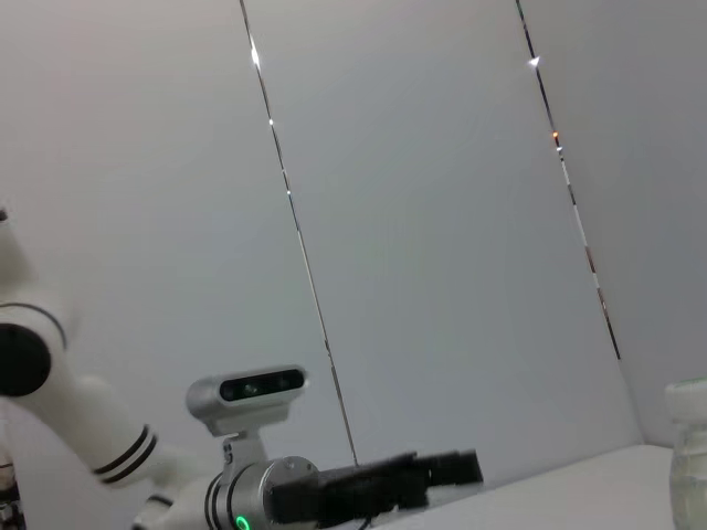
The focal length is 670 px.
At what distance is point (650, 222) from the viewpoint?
0.849 m

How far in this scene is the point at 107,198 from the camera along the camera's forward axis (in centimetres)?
86.7

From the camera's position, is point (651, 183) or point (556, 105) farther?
point (556, 105)

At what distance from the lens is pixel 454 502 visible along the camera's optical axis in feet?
2.955

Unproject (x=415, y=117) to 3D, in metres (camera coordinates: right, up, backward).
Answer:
(0.079, 0.214, -0.962)

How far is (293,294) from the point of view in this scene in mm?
901

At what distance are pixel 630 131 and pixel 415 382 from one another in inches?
16.81

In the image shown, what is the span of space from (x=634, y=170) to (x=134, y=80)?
0.660 metres

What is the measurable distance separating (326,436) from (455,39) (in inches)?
23.59

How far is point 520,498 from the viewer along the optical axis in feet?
2.799

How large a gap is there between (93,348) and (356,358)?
13.22 inches

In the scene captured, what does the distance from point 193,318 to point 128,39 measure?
38.4 centimetres

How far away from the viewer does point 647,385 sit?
0.929 m

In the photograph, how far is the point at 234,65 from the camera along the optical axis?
3.026 feet

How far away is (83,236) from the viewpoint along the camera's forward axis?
0.855 metres

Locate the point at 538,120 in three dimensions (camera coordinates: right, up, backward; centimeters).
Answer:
(26.4, 21.7, -99.9)

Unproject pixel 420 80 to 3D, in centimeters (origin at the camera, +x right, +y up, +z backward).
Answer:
(8.6, 27.0, -97.1)

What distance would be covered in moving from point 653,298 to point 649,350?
0.081 m

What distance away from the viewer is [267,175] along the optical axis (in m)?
0.911
